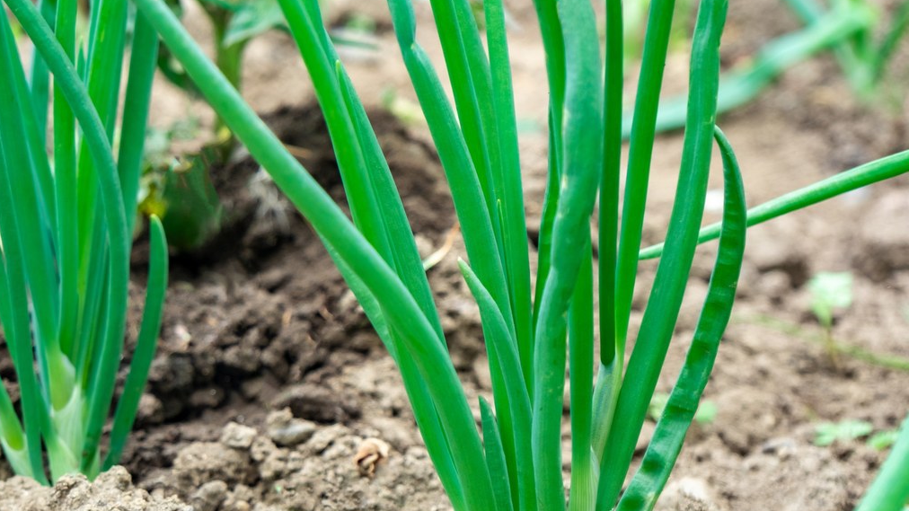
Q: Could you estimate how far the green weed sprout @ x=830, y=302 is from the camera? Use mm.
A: About 614mm from the camera.
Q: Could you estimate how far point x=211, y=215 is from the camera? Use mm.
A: About 616mm from the camera.
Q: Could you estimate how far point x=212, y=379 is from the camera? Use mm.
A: About 557mm from the camera.
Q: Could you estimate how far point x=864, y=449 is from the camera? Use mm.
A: About 544mm from the camera.
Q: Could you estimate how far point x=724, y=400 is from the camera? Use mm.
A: About 578mm from the camera.
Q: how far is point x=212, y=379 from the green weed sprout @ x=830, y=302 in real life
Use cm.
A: The distance is about 27cm.
